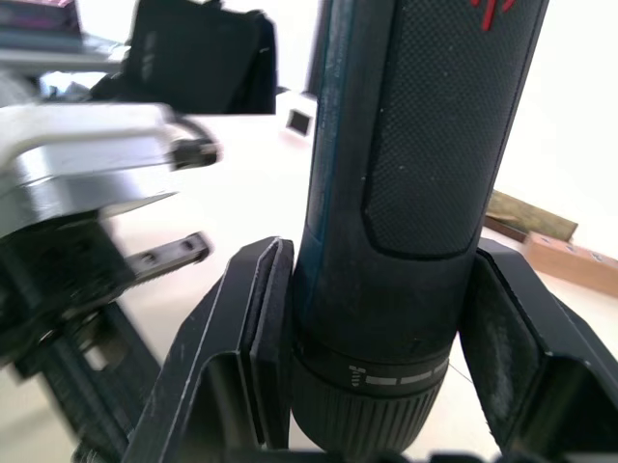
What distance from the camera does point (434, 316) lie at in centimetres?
7.6

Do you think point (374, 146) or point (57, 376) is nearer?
point (374, 146)

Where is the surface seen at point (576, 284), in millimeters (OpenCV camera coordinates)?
(311, 65, 432)

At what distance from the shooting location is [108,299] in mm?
138

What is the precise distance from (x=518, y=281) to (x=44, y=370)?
0.467 feet

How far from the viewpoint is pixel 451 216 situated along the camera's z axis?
0.07 meters

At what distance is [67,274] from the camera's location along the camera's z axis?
12.7cm

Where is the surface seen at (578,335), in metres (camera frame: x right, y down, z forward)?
(0.044, 0.017, 0.060)

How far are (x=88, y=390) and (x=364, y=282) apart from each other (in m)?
0.10

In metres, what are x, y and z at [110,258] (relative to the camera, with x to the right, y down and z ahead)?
(-0.073, 0.011, 0.139)

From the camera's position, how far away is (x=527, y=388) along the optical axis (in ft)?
0.20

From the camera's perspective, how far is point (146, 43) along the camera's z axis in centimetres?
95.5

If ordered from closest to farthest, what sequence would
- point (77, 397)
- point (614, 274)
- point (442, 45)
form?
point (442, 45), point (77, 397), point (614, 274)

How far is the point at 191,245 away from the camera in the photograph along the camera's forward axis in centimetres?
18.2

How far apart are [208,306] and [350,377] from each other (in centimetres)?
3.5

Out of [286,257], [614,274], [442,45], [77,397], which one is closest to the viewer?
[442,45]

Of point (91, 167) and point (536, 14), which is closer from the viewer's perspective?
point (536, 14)

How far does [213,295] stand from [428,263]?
0.04m

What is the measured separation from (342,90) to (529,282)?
4.9cm

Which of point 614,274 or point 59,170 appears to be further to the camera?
point 614,274

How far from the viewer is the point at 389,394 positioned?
0.267ft

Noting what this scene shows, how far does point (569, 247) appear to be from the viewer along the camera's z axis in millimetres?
430
